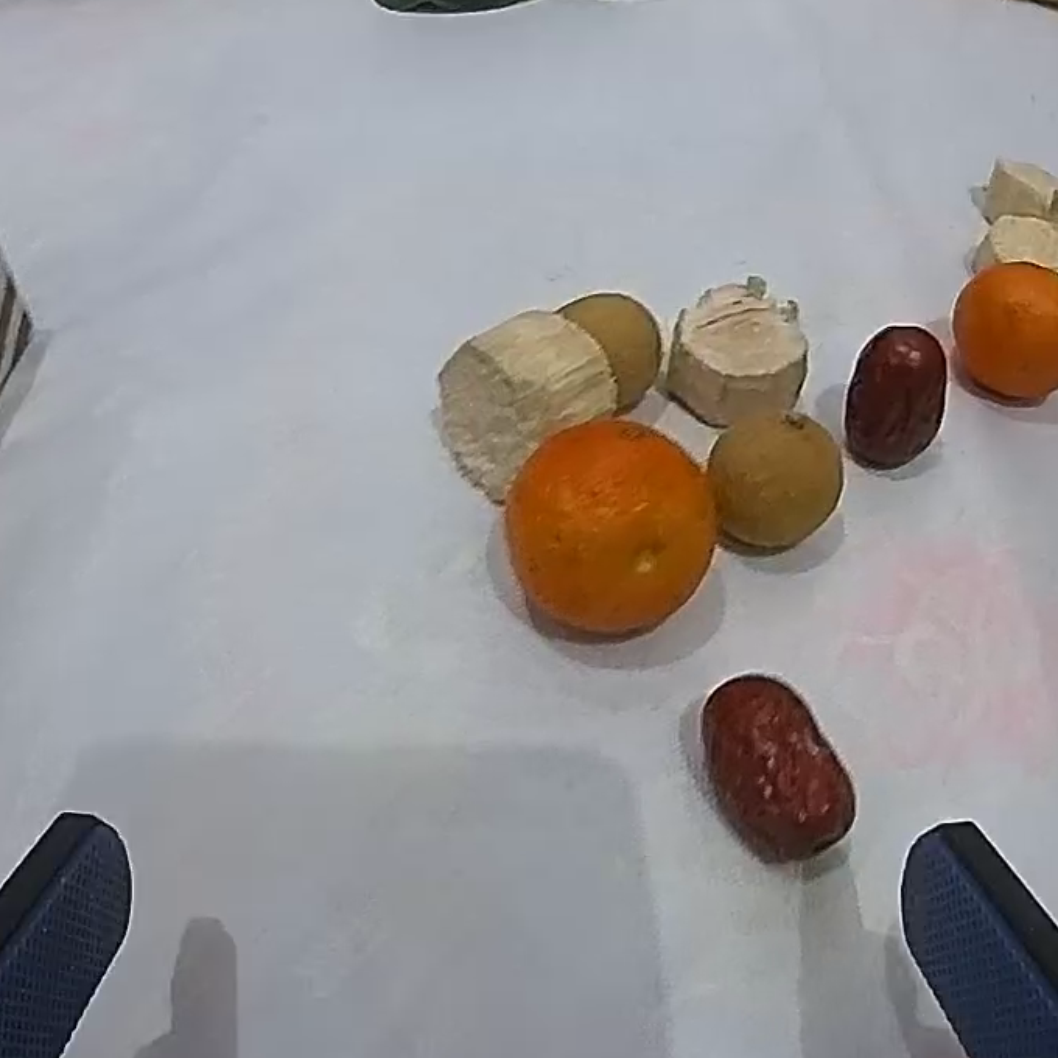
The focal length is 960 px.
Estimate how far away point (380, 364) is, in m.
0.20
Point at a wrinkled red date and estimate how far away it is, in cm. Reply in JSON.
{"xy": [780, 784], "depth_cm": 12.9}
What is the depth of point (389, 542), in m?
0.17
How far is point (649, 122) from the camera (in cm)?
26.8
